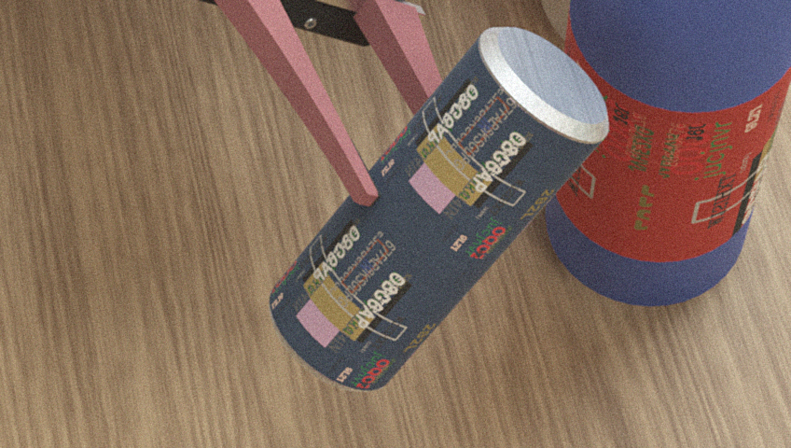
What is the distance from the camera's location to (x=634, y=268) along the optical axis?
89.7 centimetres

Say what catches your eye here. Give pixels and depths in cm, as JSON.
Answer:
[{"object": "can", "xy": [438, 209], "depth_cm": 70.8}]

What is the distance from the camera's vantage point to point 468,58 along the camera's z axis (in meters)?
0.70

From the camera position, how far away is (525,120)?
68.8 cm

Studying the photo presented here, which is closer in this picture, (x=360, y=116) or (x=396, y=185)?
(x=396, y=185)

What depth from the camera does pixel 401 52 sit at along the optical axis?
0.81 m

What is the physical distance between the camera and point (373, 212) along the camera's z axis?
0.72 m

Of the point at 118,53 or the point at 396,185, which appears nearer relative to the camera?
the point at 396,185

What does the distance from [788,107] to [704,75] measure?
21.7cm

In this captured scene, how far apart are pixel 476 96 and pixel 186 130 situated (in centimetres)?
29.9

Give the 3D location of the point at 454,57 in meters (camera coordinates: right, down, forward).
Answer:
(0.027, -0.076, 0.987)

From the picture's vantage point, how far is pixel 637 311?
923 millimetres

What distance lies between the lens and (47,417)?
0.90m

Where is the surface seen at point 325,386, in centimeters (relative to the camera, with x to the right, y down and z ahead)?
(-3.0, 6.8, 90.6)

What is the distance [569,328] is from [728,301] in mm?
70

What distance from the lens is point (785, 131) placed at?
3.174 ft

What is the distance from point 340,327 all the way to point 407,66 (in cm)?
11.7

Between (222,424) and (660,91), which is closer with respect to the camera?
(660,91)
